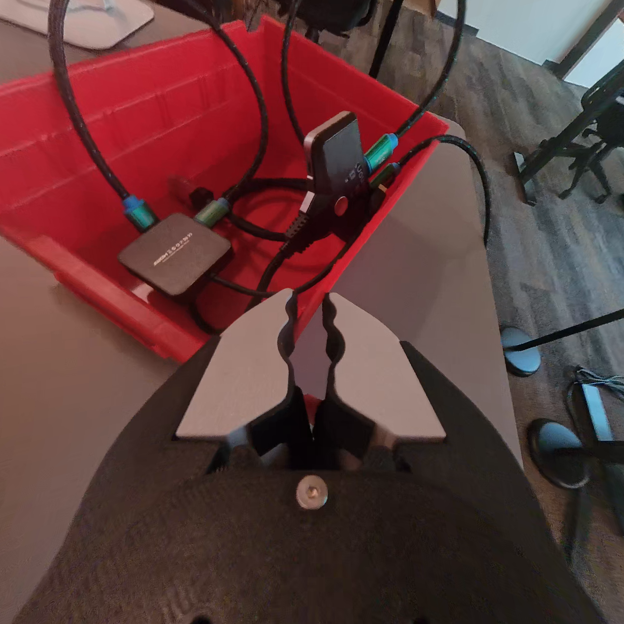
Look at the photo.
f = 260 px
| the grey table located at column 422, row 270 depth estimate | 0.299 m |
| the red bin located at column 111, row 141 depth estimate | 0.197 m |
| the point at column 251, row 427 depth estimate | 0.066 m |
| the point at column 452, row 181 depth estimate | 0.394 m |
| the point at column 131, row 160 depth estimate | 0.213 m |
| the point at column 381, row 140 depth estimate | 0.190 m |
